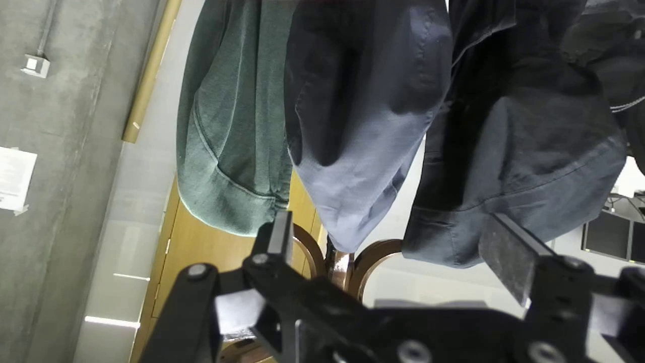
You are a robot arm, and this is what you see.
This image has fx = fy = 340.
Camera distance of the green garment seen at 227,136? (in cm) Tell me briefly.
37.7 centimeters.

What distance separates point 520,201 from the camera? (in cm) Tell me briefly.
The camera is 33.8 centimeters from point 520,201.

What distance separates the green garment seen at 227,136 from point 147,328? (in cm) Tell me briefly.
Roughly 234.9 centimeters.

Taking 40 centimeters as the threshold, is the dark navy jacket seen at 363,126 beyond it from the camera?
No

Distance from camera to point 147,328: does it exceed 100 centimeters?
Yes

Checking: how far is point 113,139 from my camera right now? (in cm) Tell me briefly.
Maybe 214.9 centimeters.

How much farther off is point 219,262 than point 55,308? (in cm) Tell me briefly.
Roughly 44.6 centimeters.

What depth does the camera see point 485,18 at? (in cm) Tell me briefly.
Roughly 36.9 centimeters from the viewpoint.

